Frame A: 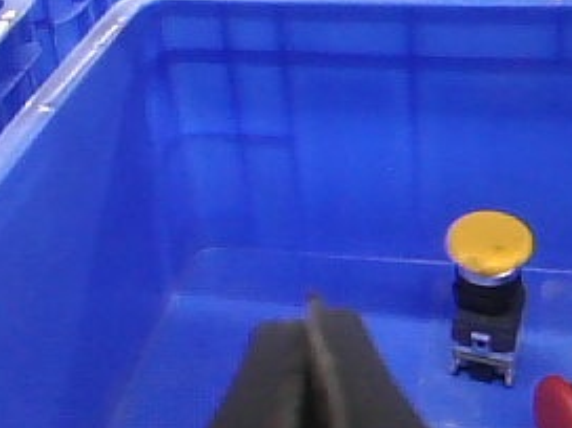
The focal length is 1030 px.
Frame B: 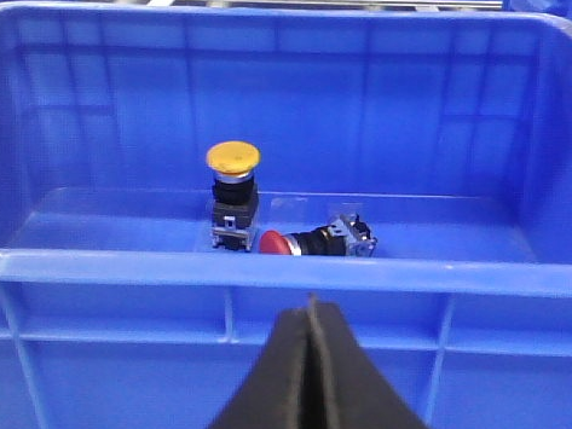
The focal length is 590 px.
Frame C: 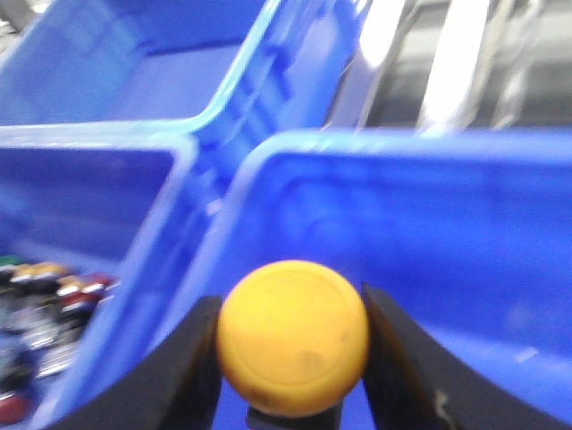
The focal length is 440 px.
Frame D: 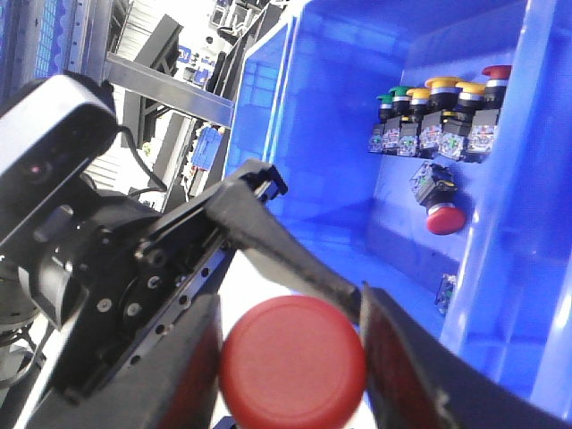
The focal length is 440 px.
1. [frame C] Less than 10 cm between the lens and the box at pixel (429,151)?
No
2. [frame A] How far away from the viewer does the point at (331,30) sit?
~49.4 cm
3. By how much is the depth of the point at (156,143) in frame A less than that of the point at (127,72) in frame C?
20.9 cm
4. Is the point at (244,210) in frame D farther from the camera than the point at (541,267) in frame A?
No
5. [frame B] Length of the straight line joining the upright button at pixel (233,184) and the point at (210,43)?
~11.4 cm
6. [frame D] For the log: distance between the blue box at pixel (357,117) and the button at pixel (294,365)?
~53.1 cm
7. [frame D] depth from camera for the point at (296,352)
~11.1 cm
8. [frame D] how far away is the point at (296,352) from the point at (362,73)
~53.9 cm
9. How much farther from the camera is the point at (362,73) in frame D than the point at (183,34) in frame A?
8.2 cm
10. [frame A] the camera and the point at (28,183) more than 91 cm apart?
No
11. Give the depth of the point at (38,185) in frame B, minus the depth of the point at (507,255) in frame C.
21.0 cm
